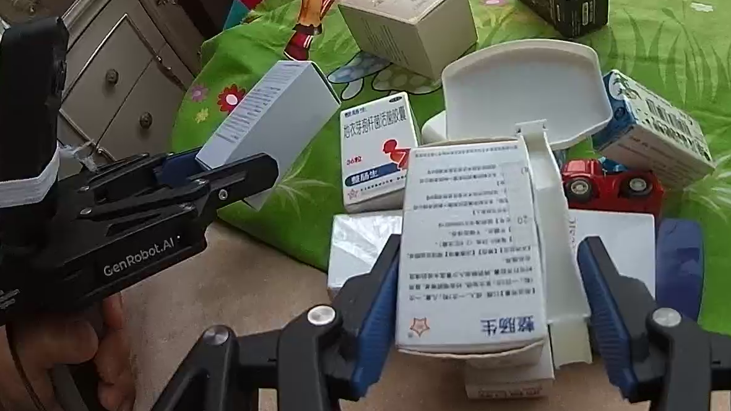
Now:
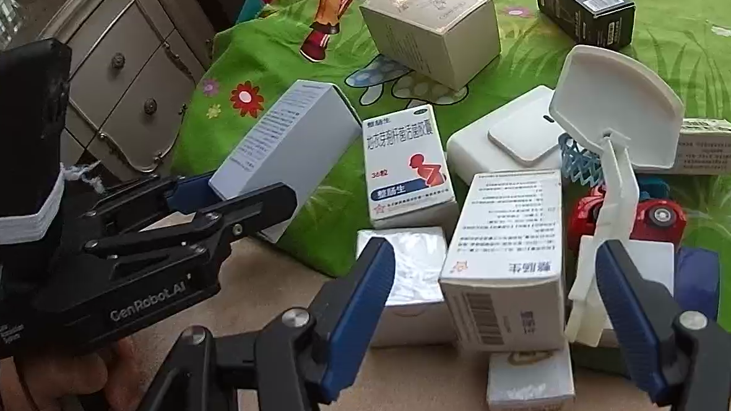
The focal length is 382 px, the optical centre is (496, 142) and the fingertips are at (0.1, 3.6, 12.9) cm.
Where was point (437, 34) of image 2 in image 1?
[410, 24]
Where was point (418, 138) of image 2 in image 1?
[392, 124]
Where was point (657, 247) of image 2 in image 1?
[635, 219]
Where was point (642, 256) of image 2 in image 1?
[619, 232]
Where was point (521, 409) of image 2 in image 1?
[498, 392]
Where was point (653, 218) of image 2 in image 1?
[628, 188]
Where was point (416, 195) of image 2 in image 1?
[388, 178]
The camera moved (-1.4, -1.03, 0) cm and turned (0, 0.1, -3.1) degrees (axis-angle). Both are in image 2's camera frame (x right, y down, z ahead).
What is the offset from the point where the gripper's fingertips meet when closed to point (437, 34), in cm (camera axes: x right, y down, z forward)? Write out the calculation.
Same point in image 1: (410, 24)
Lens distortion: too large to triangulate
Depth ≈ 23.0 cm
Right of the camera ≈ -3.6 cm
Down from the camera ≈ -6.8 cm
From the fingertips = (right, down, depth) − fingertips = (-3.6, -6.8, 23.0) − (0.1, 3.6, 12.9) = (-3.7, -10.4, 10.1) cm
Would the fingertips close on that exact spot? no
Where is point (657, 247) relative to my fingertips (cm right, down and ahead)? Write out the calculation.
Same point in image 1: (635, 219)
Lens distortion: too large to triangulate
Depth ≈ 14.3 cm
Right of the camera ≈ 6.6 cm
Down from the camera ≈ 4.3 cm
From the fingertips = (right, down, depth) − fingertips = (6.6, 4.3, 14.3) − (0.1, 3.6, 12.9) = (6.5, 0.7, 1.4) cm
Would the fingertips close on that exact spot? no
